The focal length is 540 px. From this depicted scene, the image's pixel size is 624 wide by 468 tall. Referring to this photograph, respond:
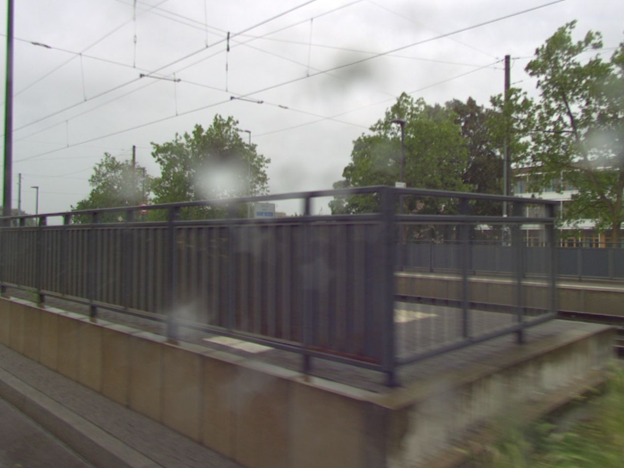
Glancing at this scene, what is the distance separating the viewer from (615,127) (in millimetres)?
26648

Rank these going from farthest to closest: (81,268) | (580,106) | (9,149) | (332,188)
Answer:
(332,188), (580,106), (9,149), (81,268)

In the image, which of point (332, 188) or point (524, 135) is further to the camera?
point (332, 188)

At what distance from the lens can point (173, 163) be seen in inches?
1894

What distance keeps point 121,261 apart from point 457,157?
31.9 metres

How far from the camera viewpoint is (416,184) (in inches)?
1244

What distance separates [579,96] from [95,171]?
179ft

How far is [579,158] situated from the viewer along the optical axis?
93.9 feet

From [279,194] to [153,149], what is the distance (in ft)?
46.7

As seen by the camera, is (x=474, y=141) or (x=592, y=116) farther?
(x=474, y=141)

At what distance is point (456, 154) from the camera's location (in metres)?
33.4

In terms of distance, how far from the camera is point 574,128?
2837 cm

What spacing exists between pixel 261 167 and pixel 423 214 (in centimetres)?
1482

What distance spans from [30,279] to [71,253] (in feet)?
4.25

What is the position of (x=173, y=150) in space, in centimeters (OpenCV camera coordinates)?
(-1245, -739, 4899)

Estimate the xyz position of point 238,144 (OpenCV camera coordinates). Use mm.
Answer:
(-7049, -8429, 52271)

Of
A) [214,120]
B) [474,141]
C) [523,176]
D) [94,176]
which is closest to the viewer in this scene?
[523,176]

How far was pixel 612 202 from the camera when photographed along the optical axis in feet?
87.9

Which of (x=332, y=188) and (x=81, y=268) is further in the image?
(x=332, y=188)

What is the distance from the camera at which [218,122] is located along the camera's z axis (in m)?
49.8

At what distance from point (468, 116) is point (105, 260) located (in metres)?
38.8

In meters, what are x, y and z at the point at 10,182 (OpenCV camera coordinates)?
(-4.30, -0.72, 7.78)

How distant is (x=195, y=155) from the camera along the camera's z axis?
5094 centimetres
